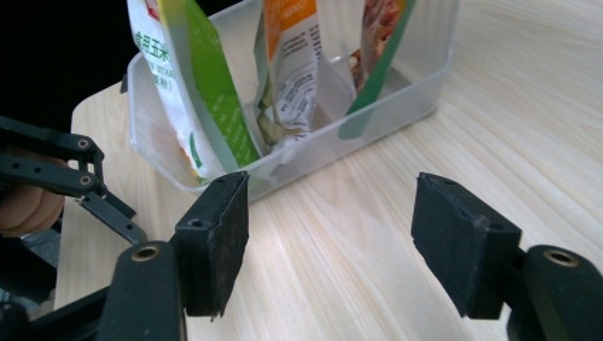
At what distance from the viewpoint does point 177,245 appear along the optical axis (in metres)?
0.069

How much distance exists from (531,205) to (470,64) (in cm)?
15.1

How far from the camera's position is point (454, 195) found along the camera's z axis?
83 mm

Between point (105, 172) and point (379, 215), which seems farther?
point (105, 172)

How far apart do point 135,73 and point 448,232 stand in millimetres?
264

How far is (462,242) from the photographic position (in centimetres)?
7.6

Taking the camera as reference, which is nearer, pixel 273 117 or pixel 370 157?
pixel 273 117

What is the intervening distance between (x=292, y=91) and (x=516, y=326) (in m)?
0.197

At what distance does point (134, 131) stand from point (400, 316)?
204mm

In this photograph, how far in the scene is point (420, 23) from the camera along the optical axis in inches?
10.16

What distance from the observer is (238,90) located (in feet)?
1.061

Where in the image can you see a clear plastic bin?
[397,100]

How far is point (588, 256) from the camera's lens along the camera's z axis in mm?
176

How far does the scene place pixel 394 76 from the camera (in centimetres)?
30.3

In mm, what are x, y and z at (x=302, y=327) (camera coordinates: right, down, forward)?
(1, 99, 193)

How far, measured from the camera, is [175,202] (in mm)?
282

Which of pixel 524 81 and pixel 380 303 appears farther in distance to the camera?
pixel 524 81

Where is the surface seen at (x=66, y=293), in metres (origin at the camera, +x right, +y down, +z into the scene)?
(-0.194, 0.102, 0.253)
